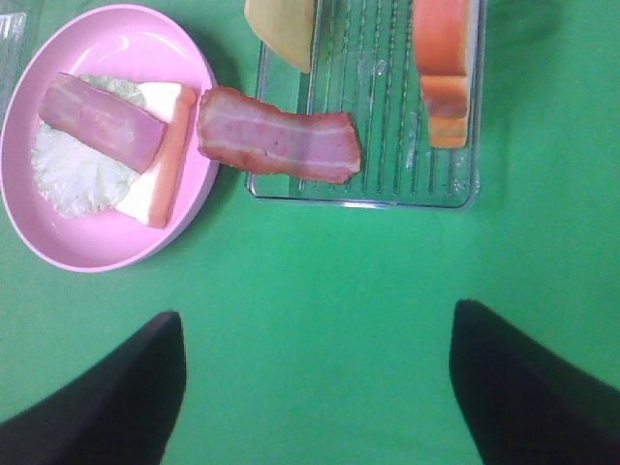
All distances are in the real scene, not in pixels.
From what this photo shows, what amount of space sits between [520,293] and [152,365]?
0.235m

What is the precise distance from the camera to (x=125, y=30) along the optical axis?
396 mm

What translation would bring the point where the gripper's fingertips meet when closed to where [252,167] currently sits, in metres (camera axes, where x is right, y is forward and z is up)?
(-0.036, 0.176, 0.061)

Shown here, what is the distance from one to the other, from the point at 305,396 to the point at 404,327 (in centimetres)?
8.0

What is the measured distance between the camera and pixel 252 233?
346mm

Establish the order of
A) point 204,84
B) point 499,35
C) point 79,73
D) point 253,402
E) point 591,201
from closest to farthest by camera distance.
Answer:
point 591,201, point 499,35, point 253,402, point 204,84, point 79,73

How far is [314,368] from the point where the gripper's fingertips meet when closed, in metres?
0.208

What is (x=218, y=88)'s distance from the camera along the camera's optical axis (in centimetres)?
27.0

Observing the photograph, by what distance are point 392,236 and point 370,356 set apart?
76mm

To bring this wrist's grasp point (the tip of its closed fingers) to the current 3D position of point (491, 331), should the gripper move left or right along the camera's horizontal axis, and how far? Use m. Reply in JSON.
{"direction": "right", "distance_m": 0.037}

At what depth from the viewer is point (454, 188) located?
11.67 inches

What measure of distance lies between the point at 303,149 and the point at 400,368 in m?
0.151

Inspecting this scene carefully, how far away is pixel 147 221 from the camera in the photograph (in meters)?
0.352

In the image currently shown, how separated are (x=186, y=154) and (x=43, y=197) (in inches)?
4.88

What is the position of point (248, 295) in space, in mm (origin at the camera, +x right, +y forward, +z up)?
(-44, 341, -57)

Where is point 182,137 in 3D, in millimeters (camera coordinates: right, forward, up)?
(-96, 365, 59)

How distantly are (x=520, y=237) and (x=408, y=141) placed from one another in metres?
0.090

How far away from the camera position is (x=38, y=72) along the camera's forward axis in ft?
1.343

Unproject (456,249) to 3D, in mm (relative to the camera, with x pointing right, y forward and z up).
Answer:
(88, 294, -21)

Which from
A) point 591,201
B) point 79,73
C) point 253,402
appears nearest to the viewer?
point 591,201

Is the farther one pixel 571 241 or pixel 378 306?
pixel 378 306

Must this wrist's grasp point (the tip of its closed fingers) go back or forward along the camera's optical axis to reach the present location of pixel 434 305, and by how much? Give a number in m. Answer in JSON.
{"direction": "forward", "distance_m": 0.173}

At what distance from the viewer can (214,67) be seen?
14.93 inches

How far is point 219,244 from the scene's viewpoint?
1.165 ft

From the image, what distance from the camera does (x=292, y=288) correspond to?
329mm

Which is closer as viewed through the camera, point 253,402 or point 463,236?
point 463,236
